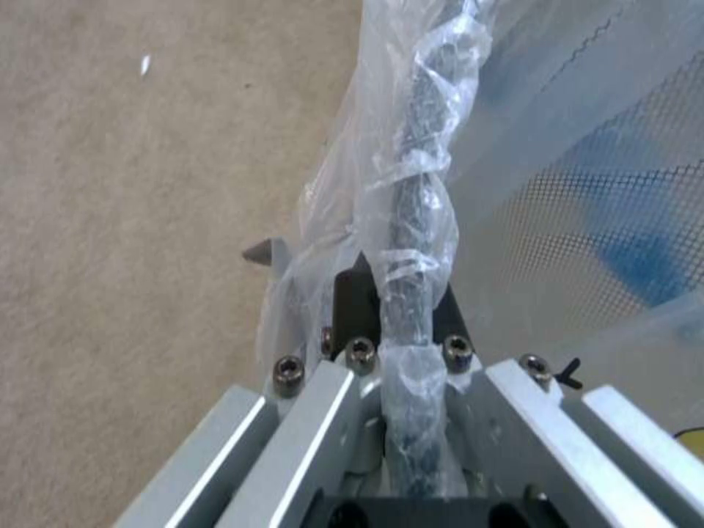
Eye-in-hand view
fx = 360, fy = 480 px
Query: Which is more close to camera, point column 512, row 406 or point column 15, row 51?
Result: point column 512, row 406
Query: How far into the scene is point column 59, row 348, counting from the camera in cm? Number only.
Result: 38.8
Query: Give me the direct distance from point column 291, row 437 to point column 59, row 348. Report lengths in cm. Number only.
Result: 44.7
